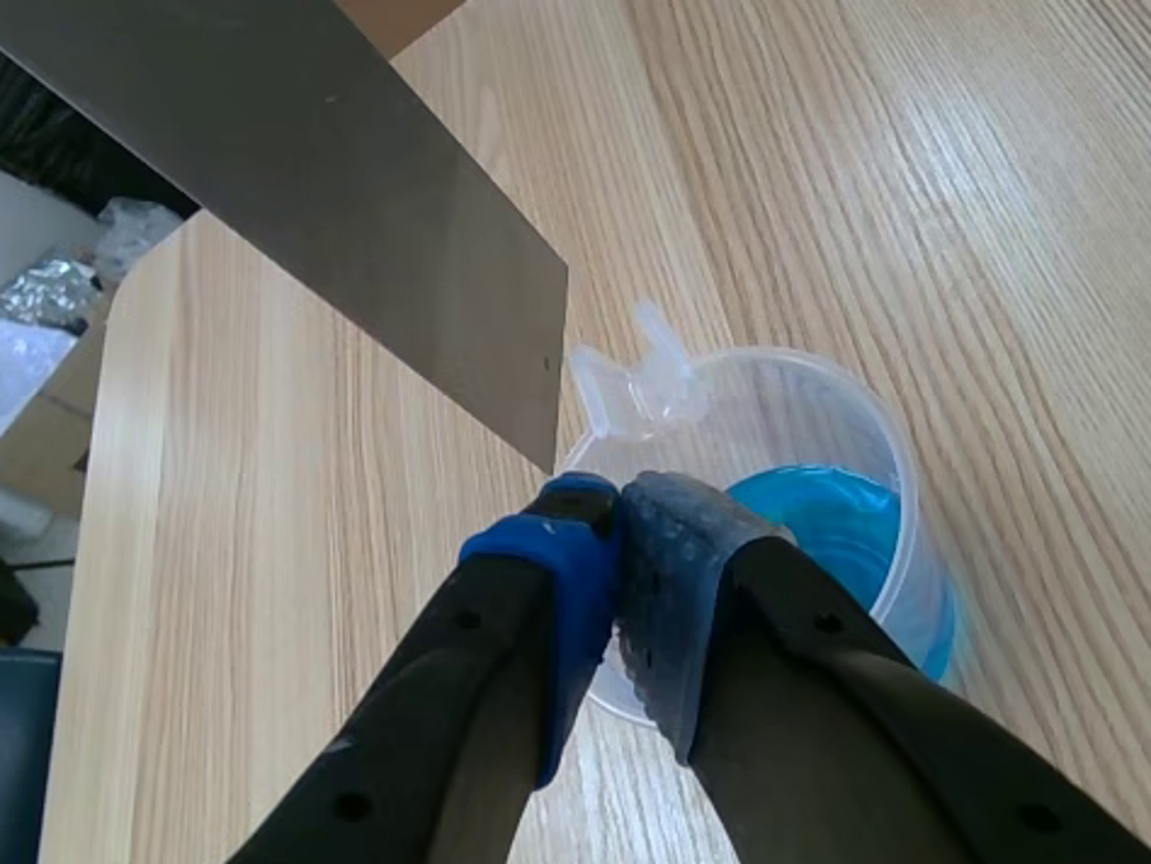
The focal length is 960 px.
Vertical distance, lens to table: 26.9 cm.
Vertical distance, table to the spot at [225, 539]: 0.0 cm.
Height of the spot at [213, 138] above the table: 22.6 cm.
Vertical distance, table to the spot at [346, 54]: 21.0 cm.
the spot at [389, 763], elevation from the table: 21.5 cm.
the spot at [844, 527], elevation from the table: 3.0 cm.
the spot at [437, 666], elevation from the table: 20.8 cm.
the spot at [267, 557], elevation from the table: 0.0 cm.
